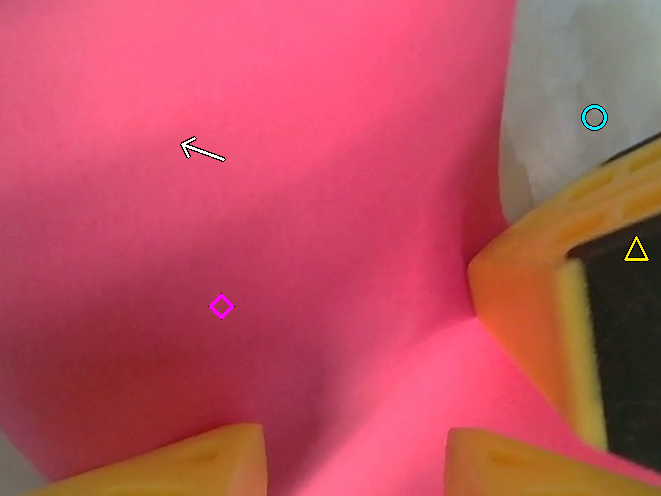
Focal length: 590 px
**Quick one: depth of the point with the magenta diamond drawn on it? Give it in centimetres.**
9.3

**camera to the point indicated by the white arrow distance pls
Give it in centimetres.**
8.8

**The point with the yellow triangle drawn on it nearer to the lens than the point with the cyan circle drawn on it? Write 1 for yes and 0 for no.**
1

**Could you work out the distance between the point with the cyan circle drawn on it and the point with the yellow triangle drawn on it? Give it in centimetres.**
8.6

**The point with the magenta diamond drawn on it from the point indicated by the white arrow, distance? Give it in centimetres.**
2.5

